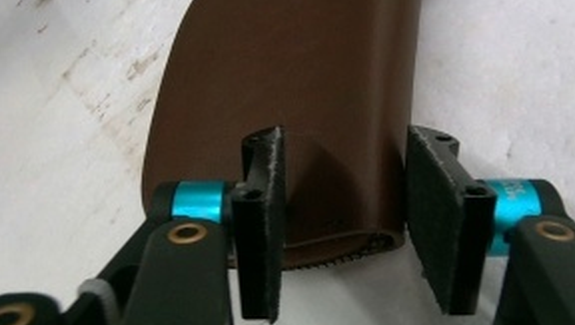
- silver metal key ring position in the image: No silver metal key ring visible
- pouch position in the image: (308, 76)
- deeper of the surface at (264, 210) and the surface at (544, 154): surface at (544, 154)
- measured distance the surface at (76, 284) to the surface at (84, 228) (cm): 2.6
